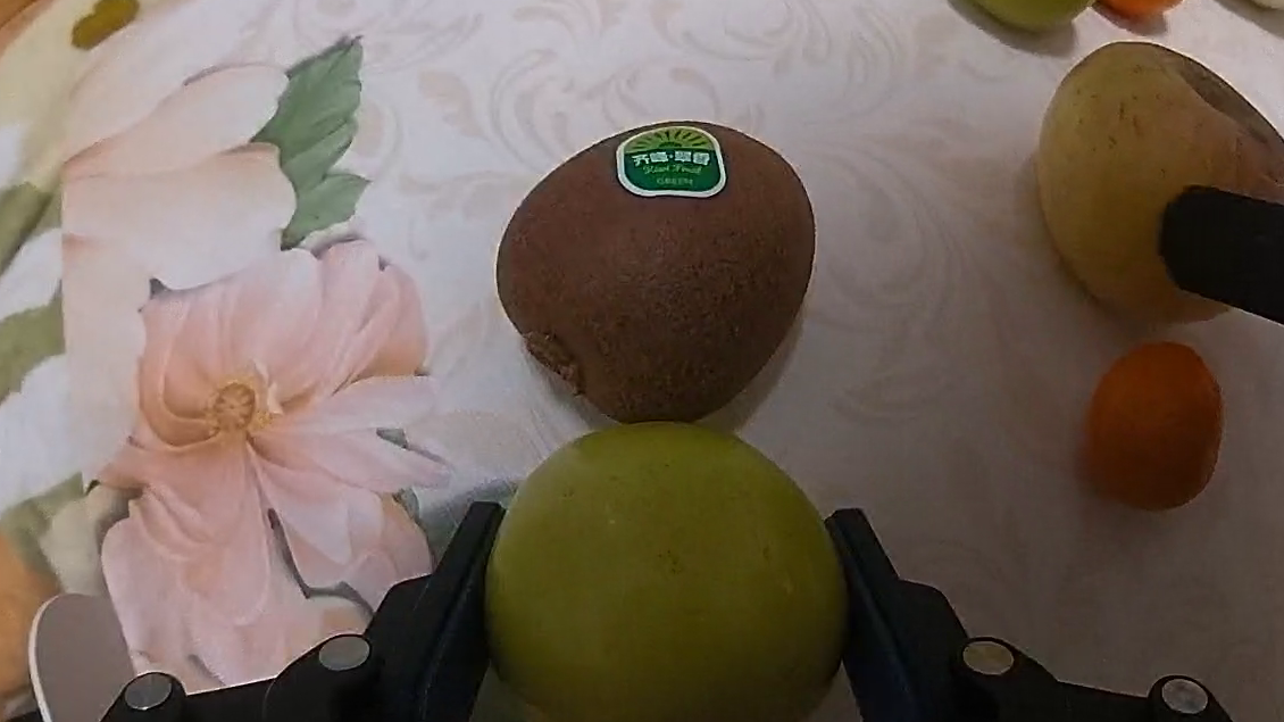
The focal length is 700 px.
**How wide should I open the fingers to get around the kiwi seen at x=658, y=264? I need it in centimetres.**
About 5.0 centimetres.

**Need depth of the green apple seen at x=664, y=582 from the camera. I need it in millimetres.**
About 80 millimetres.

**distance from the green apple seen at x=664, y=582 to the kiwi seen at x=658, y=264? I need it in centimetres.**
About 5.0 centimetres.

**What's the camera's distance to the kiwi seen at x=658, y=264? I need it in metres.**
About 0.109 metres.

